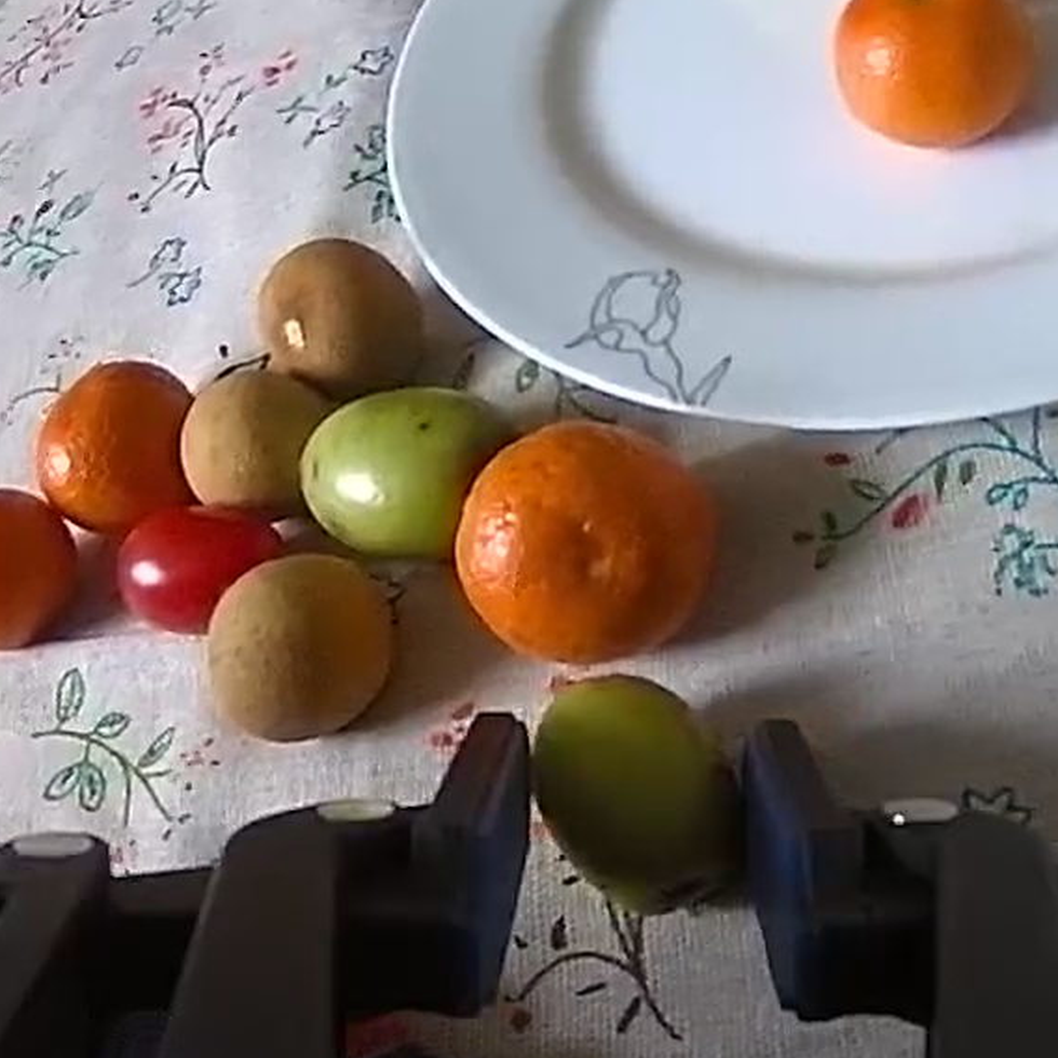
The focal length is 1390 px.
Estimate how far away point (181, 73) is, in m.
0.336
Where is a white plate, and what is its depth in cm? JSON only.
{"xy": [647, 142], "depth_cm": 24.6}
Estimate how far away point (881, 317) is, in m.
0.197
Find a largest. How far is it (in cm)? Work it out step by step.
Position in the image: (585, 541)
Opposite edges: (456, 525), (718, 563)
Size in pixels = √((718 − 456)² + (563 − 525)²) = 265 px
Real size ≈ 3.4 cm
Depth = focal length × real size / size in pixels = 1390 × 3.4 / 265 = 17.8 cm
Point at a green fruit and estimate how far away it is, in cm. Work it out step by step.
Position in the image: (636, 788)
Opposite edges: (598, 678), (673, 902)
Size in pixels = √((673 − 598)² + (902 − 678)²) = 236 px
Real size ≈ 2.5 cm
Depth = focal length × real size / size in pixels = 1390 × 2.5 / 236 = 14.7 cm
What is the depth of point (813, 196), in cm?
22.4
